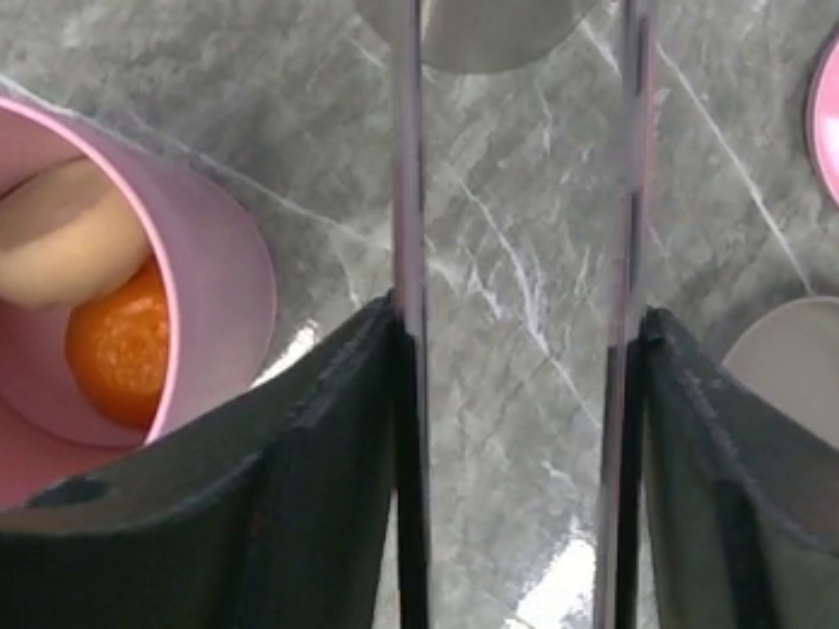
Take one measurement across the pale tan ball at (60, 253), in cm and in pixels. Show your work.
Real span ≈ 4.3 cm
Opposite edges: (19, 187), (88, 297)
Apparent span = √((88 − 19)² + (297 − 187)²) = 130 px
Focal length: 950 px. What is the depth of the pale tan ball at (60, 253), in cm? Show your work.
Distance from the camera = focal length × real span ÷ apparent span = 950 × 4.3 ÷ 130 = 31.4 cm
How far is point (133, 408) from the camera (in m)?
0.315
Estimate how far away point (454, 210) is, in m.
0.369
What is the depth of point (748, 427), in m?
0.094
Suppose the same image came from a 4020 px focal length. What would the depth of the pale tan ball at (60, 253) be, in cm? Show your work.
Distance from the camera = focal length × real span ÷ apparent span = 4020 × 4.3 ÷ 130 = 133.0 cm
